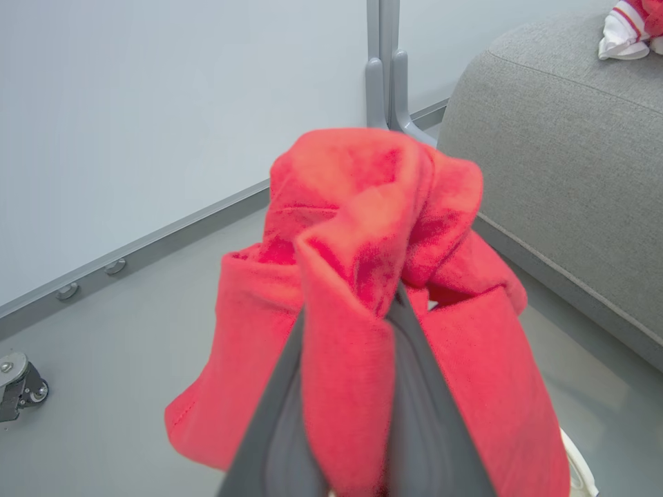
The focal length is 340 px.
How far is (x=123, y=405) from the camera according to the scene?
464 mm

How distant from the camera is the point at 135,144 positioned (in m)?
0.475

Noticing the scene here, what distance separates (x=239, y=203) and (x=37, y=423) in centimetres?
46.3

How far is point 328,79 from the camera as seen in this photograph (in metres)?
0.593

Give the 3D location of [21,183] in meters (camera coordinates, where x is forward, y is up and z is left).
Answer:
(0.422, 0.081, 0.387)

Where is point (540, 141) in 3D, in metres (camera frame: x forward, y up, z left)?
(0.363, 0.120, -0.235)

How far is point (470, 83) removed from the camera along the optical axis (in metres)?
0.425

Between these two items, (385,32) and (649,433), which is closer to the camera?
(649,433)

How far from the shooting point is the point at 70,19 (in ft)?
1.176

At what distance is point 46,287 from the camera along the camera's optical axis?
0.520 meters

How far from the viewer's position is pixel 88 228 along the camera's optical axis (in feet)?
1.657

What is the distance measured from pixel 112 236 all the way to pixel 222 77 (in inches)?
11.66

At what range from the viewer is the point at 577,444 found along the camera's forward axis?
15.09 inches

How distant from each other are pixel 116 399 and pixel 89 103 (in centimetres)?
38.9

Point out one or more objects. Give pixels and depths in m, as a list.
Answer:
- pale wall panel [78,124]: 0.422 m

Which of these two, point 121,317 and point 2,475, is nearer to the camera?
point 2,475

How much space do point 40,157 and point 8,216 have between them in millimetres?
91
